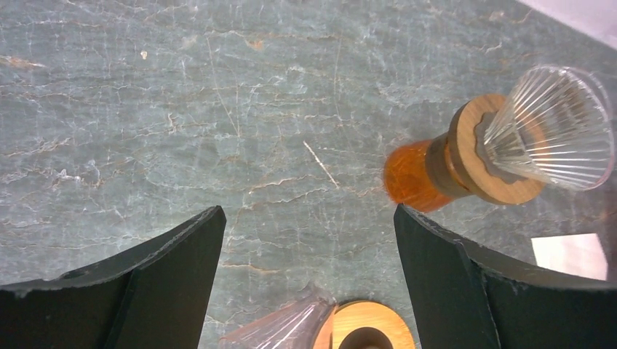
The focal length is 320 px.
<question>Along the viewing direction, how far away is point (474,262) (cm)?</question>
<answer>About 8.1cm from the camera.</answer>
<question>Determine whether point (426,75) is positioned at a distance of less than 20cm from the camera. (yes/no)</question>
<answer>No</answer>
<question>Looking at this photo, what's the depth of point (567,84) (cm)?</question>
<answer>Somewhere near 24.2cm.</answer>
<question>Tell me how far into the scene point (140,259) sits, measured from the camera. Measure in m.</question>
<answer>The depth is 0.084m.</answer>
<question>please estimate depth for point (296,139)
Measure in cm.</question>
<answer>Looks like 37.2cm.</answer>
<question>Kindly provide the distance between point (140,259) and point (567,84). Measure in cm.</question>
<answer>About 30.5cm.</answer>
